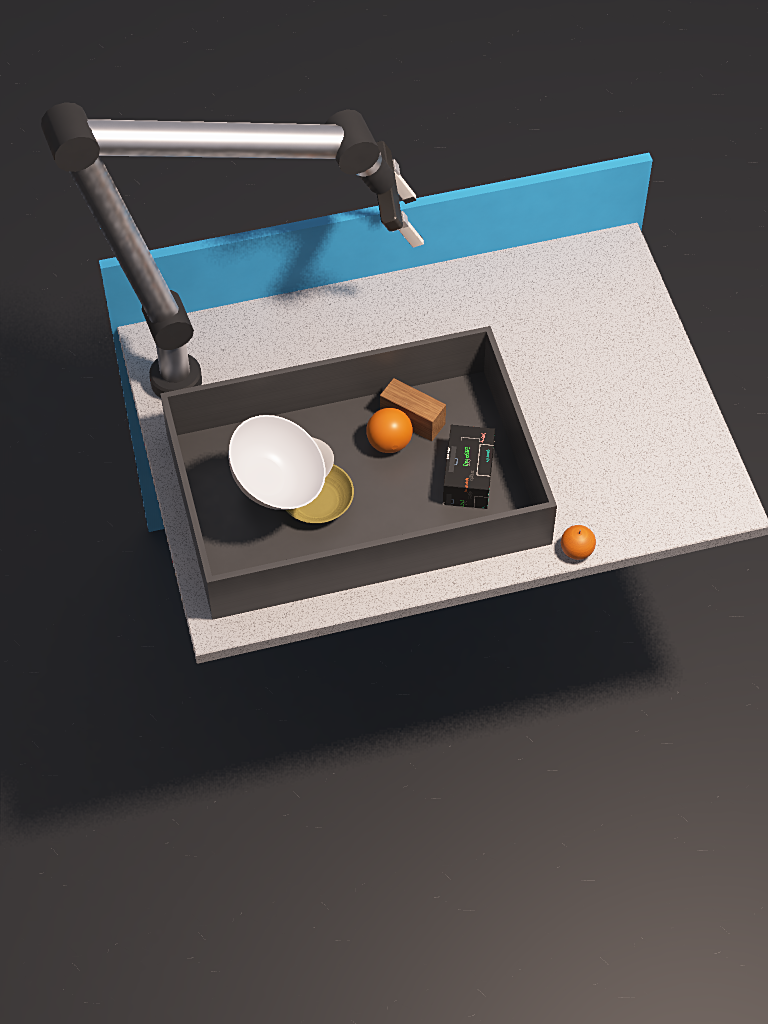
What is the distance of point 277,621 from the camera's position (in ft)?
11.040

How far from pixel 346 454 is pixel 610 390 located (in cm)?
50.1

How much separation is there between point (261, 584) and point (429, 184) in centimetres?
181.9

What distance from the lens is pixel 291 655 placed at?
412.8 centimetres

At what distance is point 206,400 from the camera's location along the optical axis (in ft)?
11.527

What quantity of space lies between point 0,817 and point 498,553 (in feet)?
3.931

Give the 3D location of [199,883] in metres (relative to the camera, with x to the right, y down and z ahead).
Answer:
(-0.356, 0.717, 3.850)

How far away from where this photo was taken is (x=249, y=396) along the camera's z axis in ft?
11.600

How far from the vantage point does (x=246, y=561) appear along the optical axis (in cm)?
342.8

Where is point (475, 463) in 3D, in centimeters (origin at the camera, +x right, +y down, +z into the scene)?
(15.9, -8.4, 346.7)

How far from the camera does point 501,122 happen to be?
496.8 cm

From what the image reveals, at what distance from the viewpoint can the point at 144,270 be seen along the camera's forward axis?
3.329m

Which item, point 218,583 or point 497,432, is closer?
point 218,583

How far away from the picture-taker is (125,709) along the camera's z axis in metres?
4.059

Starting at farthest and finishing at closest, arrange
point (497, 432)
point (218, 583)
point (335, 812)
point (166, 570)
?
point (166, 570) > point (335, 812) > point (497, 432) > point (218, 583)

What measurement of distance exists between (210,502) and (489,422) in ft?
1.717

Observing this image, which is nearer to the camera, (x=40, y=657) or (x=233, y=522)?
(x=233, y=522)

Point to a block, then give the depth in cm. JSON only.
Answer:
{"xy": [415, 408], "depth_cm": 353.3}
